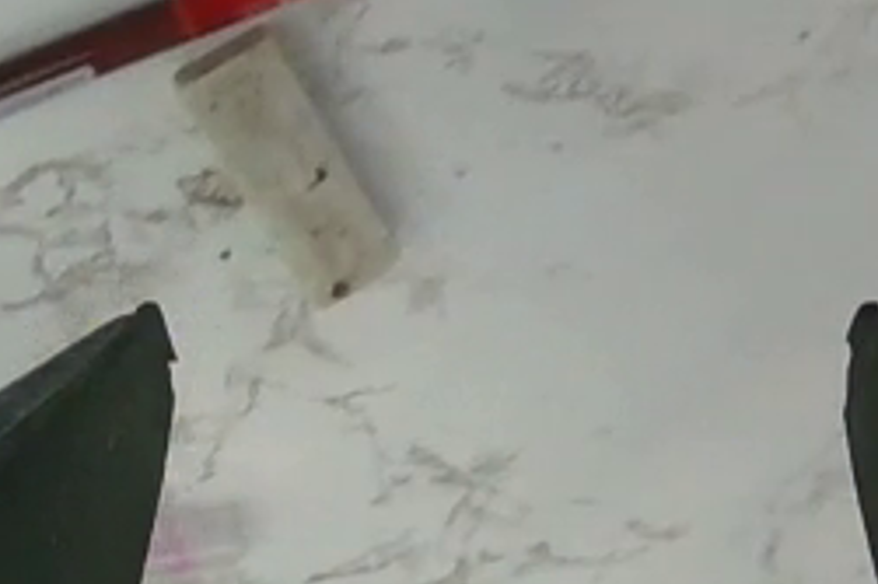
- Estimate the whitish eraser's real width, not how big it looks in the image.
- The estimated width of the whitish eraser is 20 mm.
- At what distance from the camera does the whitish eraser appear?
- The whitish eraser lies at roughly 249 mm from the camera.
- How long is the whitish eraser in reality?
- The real-world length of the whitish eraser comes to approximately 55 mm.
